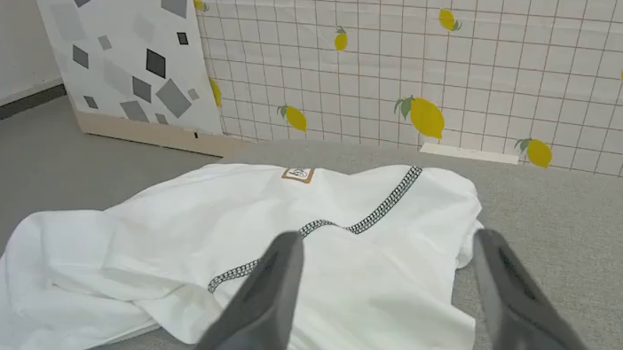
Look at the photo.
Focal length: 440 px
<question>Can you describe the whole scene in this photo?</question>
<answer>A white piece of fabric with a dark patterned trim lies loosely spread on a grey surface. Behind it stand boards, one with a grid and lemon designs and another with grey and black squares. Two dark, blurry gripper fingers reach in from the bottom edge.</answer>
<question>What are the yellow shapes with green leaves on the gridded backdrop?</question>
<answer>Lemons</answer>
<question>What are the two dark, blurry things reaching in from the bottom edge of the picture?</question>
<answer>They are the fingers of the gripper.</answer>
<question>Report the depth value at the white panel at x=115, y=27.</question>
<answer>1233 mm</answer>
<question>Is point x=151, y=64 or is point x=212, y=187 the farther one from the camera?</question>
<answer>point x=151, y=64</answer>
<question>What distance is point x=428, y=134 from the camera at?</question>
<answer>984 mm</answer>
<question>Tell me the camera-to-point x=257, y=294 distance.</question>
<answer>88 mm</answer>
